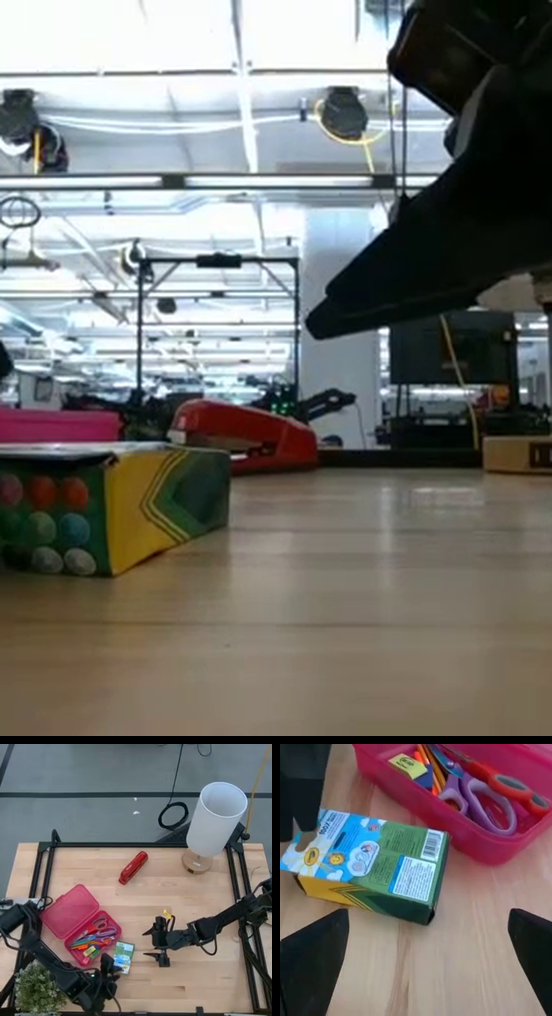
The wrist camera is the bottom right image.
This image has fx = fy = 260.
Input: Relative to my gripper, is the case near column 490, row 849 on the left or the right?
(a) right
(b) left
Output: a
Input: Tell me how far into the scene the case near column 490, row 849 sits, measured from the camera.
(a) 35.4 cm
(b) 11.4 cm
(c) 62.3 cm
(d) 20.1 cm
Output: d
